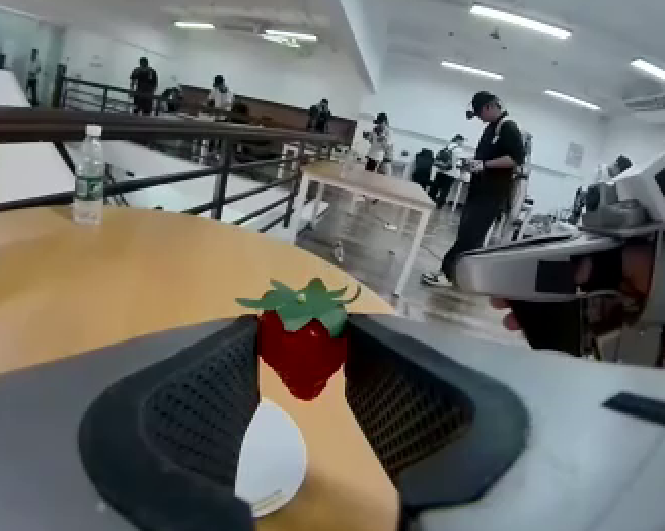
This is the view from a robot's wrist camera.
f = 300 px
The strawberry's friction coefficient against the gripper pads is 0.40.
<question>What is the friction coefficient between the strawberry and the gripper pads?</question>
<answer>It is 0.40.</answer>
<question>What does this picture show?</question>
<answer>A gripper holds a red strawberry with green leaves above a round wooden-topped table, in a large white room where several people are standing in the background.</answer>
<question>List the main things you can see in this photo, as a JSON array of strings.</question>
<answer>["strawberry", "gripper jaws", "round table", "white plate", "plastic bottle", "railing", "table with white legs", "people", "ceiling lights"]</answer>
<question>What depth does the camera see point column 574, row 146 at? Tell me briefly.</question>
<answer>Depth: 5.54 m.</answer>
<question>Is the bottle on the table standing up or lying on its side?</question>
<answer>The bottle is standing upright.</answer>
